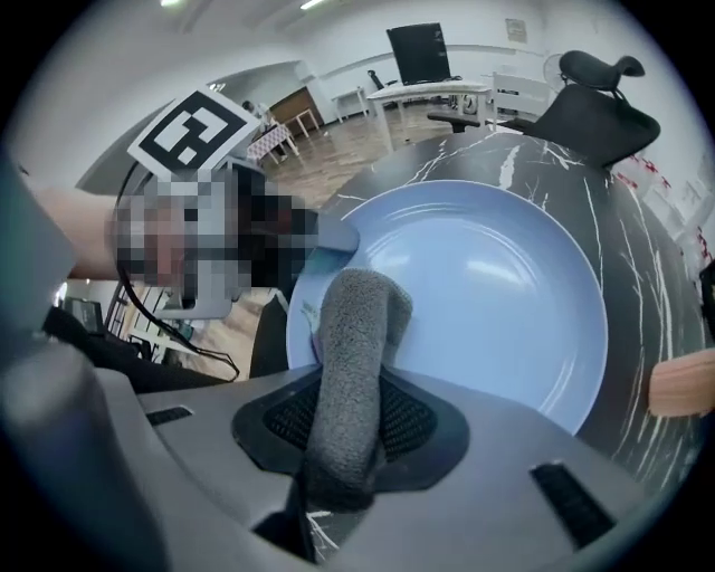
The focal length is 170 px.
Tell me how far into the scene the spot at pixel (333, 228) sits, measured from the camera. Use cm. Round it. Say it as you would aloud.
Fourteen centimetres.
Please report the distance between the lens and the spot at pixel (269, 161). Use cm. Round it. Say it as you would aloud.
Three hundred thirty-nine centimetres.
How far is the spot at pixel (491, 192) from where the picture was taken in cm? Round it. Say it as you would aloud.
Thirteen centimetres.
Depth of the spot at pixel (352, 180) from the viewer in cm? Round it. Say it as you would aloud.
Twenty-six centimetres.
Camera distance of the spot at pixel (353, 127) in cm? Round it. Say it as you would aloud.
Two hundred ninety-seven centimetres.
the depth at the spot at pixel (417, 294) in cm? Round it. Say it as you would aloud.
Fourteen centimetres.
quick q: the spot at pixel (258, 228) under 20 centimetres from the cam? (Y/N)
Y.
